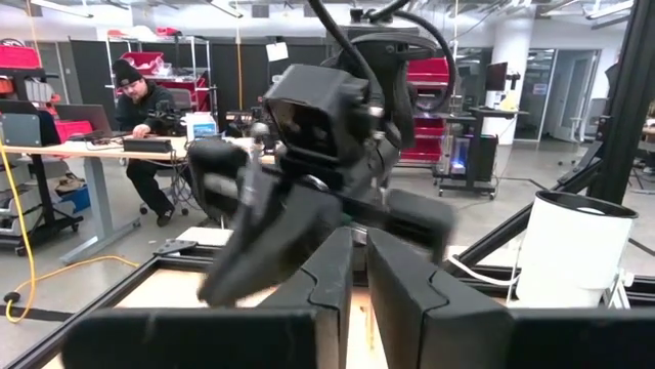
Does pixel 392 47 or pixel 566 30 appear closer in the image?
pixel 392 47

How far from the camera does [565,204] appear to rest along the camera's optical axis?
0.438m

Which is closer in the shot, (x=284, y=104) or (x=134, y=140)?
(x=284, y=104)

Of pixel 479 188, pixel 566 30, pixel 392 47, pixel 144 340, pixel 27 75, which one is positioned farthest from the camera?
pixel 566 30

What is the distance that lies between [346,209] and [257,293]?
7.0 centimetres

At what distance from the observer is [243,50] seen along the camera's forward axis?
13.992 feet

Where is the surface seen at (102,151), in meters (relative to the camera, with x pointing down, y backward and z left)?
(-0.211, -1.918, 1.328)

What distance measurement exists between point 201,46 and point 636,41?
4.583 meters

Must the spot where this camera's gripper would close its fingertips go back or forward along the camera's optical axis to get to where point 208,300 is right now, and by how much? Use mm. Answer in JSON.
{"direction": "forward", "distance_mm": 47}

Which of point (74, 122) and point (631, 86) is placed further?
point (74, 122)

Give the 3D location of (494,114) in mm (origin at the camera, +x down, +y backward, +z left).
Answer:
(-748, -3374, -1684)

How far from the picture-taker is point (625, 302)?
0.450 meters

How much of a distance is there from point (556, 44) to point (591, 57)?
50.9 cm

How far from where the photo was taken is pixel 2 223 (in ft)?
7.324

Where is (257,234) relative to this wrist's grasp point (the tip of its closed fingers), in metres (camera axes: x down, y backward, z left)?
(0.007, -0.072, 0.050)

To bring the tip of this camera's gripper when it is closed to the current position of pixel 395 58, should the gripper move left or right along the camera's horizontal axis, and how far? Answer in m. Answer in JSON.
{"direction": "right", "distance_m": 0.035}

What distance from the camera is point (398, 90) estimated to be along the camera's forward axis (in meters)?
0.250

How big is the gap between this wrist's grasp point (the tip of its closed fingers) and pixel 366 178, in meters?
0.127

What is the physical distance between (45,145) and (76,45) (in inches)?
126.50

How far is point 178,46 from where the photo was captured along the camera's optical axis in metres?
4.124

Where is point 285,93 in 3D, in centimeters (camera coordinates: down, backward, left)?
(-5.3, -18.7, 2.6)

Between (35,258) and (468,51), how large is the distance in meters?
5.200

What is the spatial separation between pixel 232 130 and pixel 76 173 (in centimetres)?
185.4

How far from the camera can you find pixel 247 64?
14.117 ft

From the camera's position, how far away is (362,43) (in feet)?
0.727

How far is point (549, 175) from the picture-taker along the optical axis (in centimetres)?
415.5

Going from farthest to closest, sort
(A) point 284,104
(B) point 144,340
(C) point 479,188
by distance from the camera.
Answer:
1. (C) point 479,188
2. (A) point 284,104
3. (B) point 144,340
